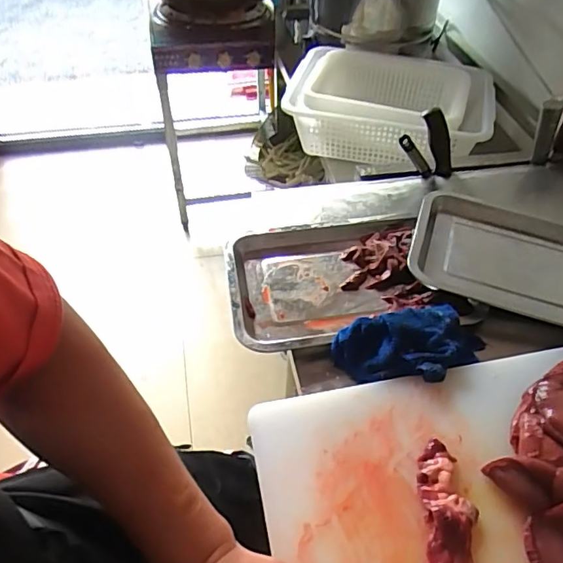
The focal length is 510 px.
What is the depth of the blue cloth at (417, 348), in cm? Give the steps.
Edge pixels: (331, 357), (482, 341)
Real size ≈ 16.7 cm
Apparent size = √((482 − 331)² + (357 − 341)²) = 152 px
Distance from the camera = focal length × real size / apparent size = 510 × 16.7 / 152 = 56.0 cm
